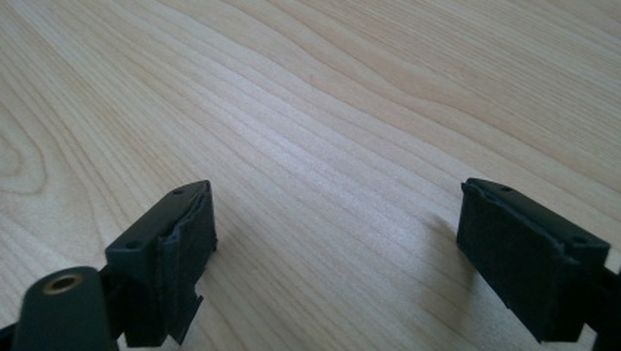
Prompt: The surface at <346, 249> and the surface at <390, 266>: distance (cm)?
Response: around 1.5 cm

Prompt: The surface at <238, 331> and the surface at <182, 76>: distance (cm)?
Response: around 10.6 cm

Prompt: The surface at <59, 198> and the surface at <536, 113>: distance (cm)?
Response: around 18.7 cm

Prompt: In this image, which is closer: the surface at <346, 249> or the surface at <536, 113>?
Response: the surface at <346, 249>

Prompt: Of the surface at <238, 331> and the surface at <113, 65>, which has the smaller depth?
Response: the surface at <238, 331>

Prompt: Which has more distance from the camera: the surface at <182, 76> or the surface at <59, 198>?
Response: the surface at <182, 76>

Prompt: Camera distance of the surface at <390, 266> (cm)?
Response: around 10.3 cm

